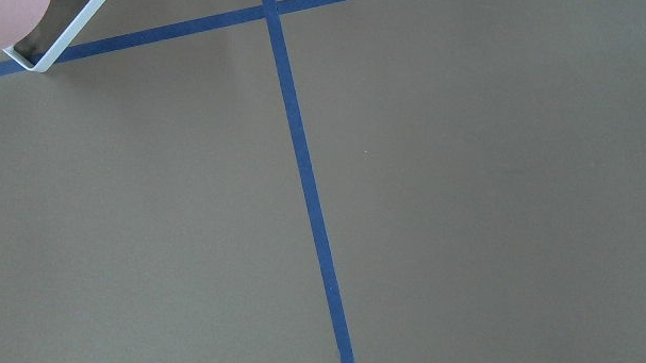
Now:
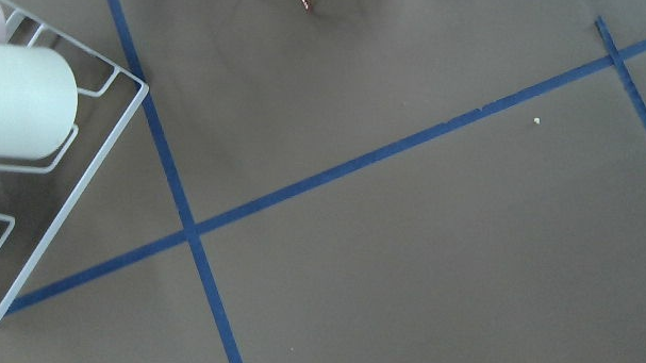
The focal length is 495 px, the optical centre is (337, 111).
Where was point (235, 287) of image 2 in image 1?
[312, 78]
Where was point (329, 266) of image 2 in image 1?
[419, 74]
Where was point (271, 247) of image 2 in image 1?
[358, 42]
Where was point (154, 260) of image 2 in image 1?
[226, 32]
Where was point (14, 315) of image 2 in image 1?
[65, 64]
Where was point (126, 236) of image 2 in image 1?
[197, 1]
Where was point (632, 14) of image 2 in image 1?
out of view
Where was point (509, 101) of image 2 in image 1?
out of view
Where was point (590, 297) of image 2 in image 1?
out of view
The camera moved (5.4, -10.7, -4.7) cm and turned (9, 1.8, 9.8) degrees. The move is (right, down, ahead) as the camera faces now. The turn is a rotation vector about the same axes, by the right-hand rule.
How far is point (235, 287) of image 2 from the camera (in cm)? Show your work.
In image 1: (312, 78)
Lens distortion: small
Corrected for the turn = (312, 78) rotated by (-9, -1.8, -9.8) degrees = (298, 162)
Disparity in y = 162 - 287 = -125 px
Pixels from centre = 162 - 111 = 51 px
Depth = (focal length * move down - pixels from centre * move ahead) / disparity = (495 * (-10.7) - 51 * (-4.7)) / (-125) = (-5296.5 - (-239.7)) / (-125) = -5056.8 / (-125) = 40.5 cm
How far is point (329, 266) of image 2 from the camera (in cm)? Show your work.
In image 1: (419, 74)
Lens distortion: small
Corrected for the turn = (419, 74) rotated by (-9, -1.8, -9.8) degrees = (402, 139)
Disparity in y = 139 - 266 = -127 px
Pixels from centre = 139 - 111 = 28 px
Depth = (focal length * move down - pixels from centre * move ahead) / disparity = (495 * (-10.7) - 28 * (-4.7)) / (-127) = (-5296.5 - (-131.6)) / (-127) = -5164.9 / (-127) = 40.7 cm
